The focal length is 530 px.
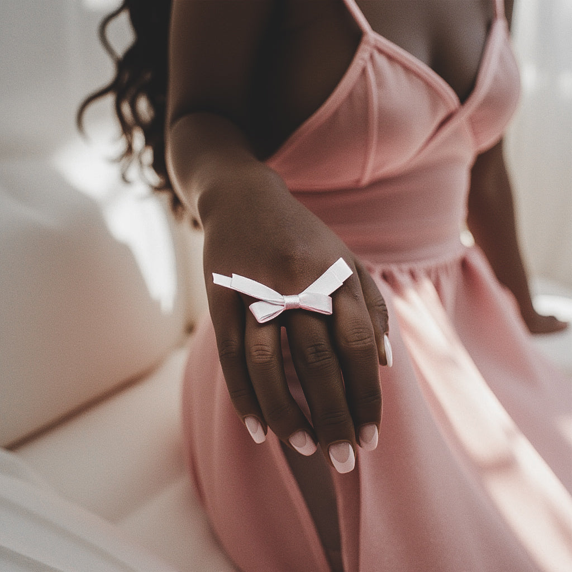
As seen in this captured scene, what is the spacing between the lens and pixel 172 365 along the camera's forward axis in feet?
3.11

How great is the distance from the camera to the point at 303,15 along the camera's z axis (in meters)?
0.55

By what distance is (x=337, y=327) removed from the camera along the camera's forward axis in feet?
1.16

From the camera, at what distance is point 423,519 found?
46 cm

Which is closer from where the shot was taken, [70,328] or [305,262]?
[305,262]

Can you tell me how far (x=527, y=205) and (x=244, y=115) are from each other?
1.15 metres

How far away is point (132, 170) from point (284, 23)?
404 mm

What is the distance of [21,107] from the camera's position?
0.72 meters

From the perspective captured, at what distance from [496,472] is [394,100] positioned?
39 centimetres

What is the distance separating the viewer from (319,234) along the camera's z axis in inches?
15.4

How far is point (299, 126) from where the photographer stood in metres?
0.58

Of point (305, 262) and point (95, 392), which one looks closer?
point (305, 262)

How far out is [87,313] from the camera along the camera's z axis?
2.46 feet

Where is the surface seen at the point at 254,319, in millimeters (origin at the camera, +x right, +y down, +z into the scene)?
(-21, 23, 354)

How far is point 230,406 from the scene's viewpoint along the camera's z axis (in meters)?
0.51

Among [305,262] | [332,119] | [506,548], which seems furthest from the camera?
[332,119]

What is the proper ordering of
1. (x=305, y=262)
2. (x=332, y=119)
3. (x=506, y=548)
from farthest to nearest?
(x=332, y=119) → (x=506, y=548) → (x=305, y=262)

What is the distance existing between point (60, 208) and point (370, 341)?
553 mm

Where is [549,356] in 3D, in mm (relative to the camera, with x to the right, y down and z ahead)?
(432, 116, 861)

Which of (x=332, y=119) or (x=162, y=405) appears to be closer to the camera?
(x=332, y=119)

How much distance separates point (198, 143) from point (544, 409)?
53 cm

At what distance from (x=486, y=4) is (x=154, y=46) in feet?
1.38

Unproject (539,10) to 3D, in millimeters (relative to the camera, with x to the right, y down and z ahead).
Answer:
(611, -663, 1267)
